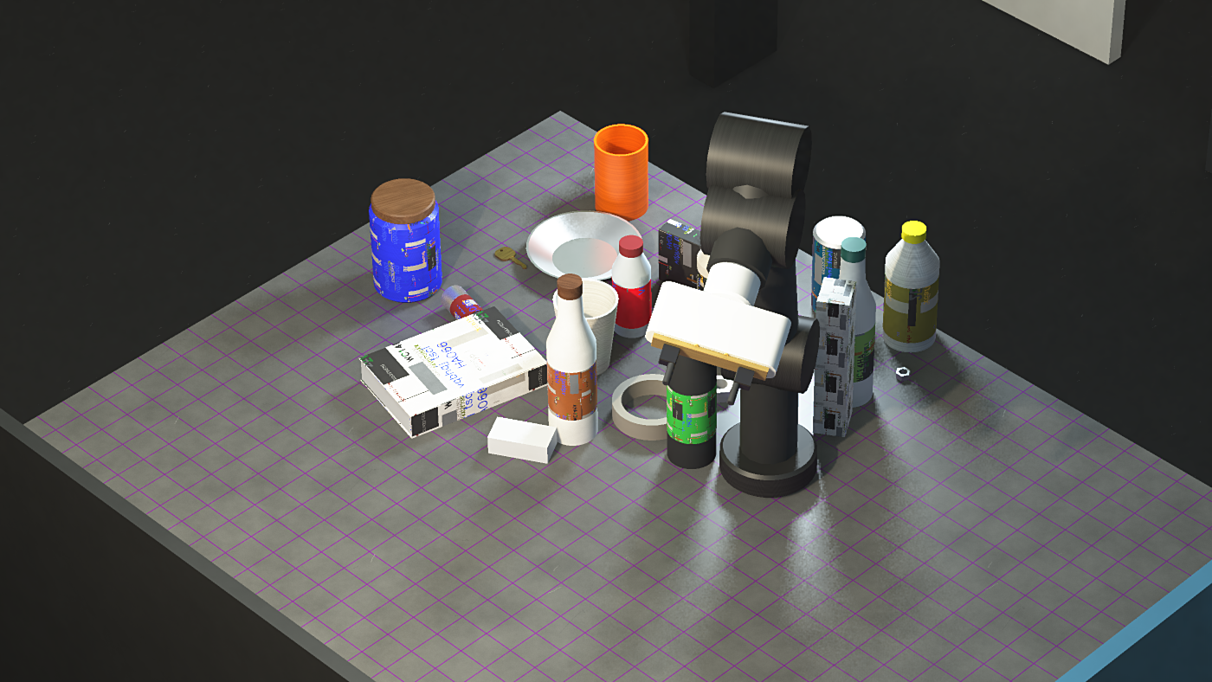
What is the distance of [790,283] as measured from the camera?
430.3 centimetres

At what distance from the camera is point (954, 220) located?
6008mm

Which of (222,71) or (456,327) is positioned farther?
(222,71)

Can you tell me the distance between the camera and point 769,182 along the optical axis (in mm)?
4129

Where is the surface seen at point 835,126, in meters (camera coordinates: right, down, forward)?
(0.380, -0.354, 6.211)

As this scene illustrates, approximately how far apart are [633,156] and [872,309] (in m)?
0.472

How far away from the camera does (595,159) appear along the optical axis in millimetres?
4891

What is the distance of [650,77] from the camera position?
6.328 metres

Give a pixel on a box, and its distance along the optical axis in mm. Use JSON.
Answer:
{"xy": [834, 357], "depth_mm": 4504}

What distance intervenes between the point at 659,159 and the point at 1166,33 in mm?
937

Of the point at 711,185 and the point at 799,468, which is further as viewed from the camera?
the point at 799,468

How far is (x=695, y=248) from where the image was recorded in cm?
475.4

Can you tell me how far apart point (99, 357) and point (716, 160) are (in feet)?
6.147

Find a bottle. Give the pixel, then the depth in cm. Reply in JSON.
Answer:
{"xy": [692, 414], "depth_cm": 448.2}

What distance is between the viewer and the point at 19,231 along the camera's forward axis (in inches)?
236.90

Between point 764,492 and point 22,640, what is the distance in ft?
3.059

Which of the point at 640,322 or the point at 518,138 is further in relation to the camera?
the point at 518,138

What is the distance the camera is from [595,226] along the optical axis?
489.6 cm

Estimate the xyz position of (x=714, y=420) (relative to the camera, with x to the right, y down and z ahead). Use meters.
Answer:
(0.131, 0.095, 4.511)
